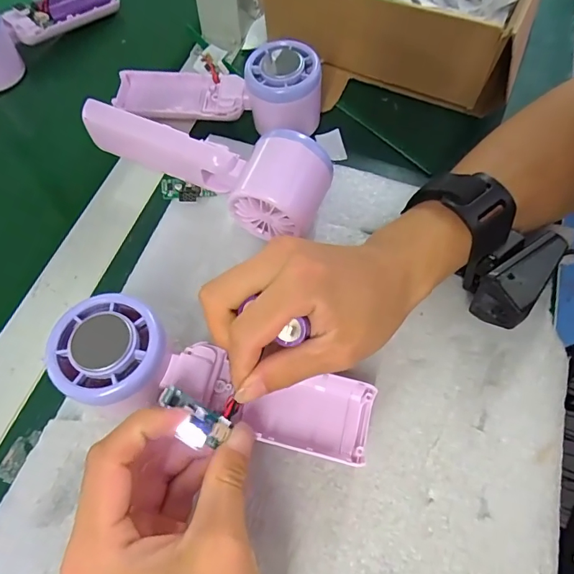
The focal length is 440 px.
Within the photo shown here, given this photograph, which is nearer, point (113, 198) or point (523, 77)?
point (113, 198)

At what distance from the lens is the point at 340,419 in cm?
24.1

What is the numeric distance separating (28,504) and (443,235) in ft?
0.88

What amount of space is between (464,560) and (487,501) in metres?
0.03

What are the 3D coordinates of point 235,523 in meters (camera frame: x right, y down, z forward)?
(-0.021, 0.095, 0.177)

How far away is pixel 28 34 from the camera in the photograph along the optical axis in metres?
0.40

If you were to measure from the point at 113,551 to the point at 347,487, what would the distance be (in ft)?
0.41

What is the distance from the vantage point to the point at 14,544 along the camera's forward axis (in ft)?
0.73

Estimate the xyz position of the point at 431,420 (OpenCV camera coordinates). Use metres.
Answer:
(0.083, 0.077, 0.255)

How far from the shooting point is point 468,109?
14.60 inches

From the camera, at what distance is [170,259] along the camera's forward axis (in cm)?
30.4

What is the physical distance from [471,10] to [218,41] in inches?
9.52

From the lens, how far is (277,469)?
0.798 ft

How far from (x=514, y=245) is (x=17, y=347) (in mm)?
317

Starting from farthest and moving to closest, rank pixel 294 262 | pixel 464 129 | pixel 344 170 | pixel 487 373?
pixel 464 129
pixel 344 170
pixel 487 373
pixel 294 262

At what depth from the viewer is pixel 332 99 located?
0.42 m

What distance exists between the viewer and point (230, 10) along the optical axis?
0.40 meters

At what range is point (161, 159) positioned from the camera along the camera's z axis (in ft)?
0.97

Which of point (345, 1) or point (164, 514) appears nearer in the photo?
point (164, 514)

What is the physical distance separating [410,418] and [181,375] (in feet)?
0.44

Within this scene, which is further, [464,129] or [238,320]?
[464,129]

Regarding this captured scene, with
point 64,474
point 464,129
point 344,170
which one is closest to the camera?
point 64,474

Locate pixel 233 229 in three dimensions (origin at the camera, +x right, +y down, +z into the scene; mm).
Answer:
(-38, -41, 313)
